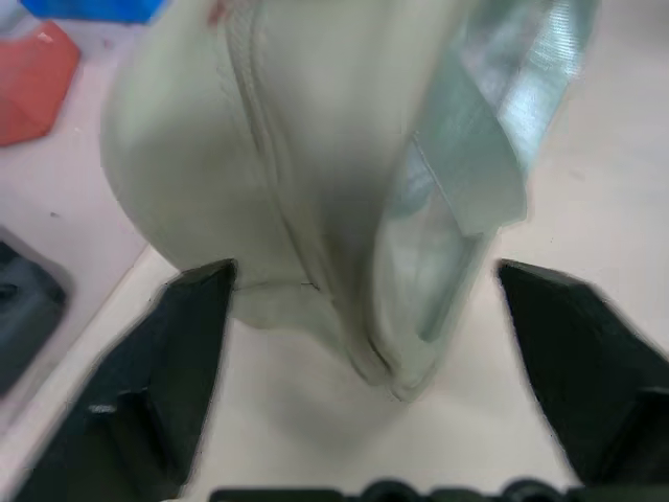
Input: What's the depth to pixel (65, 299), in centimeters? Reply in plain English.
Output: In camera coordinates, pixel (65, 299) has a depth of 28.3 centimeters.
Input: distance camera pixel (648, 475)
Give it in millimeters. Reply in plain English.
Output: Pixel (648, 475) lies at roughly 63 millimeters from the camera.
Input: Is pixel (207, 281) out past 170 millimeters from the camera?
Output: nope
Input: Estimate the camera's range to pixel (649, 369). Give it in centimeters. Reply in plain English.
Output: Pixel (649, 369) has a depth from the camera of 6.3 centimeters.
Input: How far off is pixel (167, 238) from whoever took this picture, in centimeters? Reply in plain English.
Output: Along the camera's viewing axis, pixel (167, 238) is 11.7 centimeters out.
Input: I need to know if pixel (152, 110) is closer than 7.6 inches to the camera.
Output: yep
